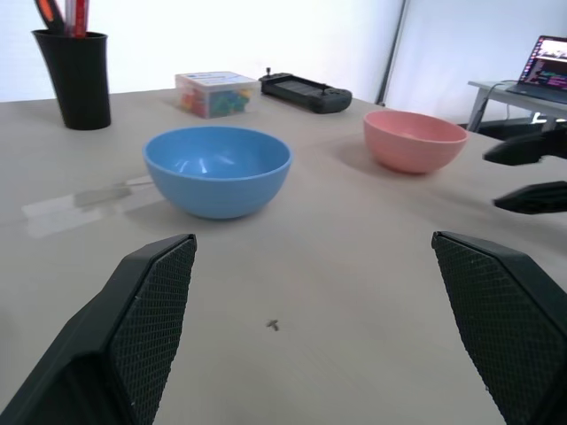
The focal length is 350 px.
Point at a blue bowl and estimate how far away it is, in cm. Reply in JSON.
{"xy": [217, 169], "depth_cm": 38.9}
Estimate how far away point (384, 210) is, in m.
0.37
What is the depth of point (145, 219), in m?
0.32
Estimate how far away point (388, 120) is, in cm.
53.1
